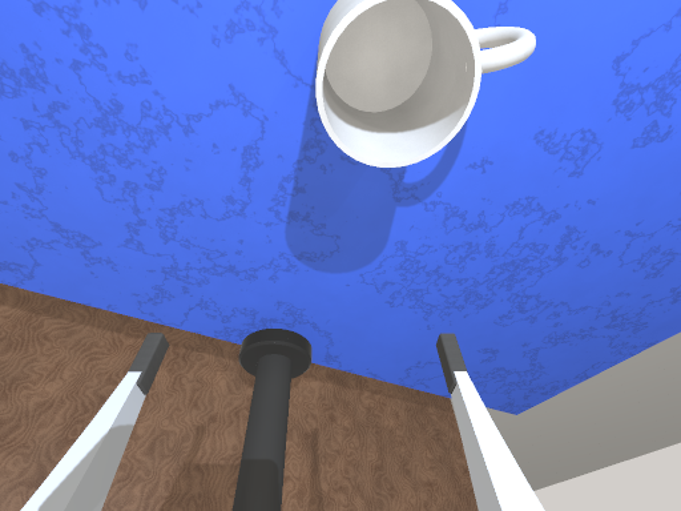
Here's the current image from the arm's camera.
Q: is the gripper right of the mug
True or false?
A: False.
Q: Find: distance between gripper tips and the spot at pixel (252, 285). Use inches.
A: Measured from the fingertips, the spot at pixel (252, 285) is 9.8 inches away.
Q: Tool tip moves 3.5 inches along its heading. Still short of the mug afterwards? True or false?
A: True.
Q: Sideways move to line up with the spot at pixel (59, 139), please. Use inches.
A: Centering the tool tip on the spot at pixel (59, 139) calls for a sideways translation of 7.5 inches to the left.
